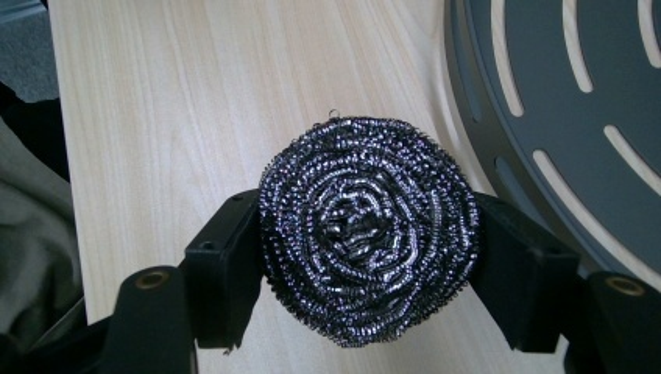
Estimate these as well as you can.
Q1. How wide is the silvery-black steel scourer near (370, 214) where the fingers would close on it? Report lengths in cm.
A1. 5.1 cm

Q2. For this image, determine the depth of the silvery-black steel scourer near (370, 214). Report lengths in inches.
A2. 2.8 in

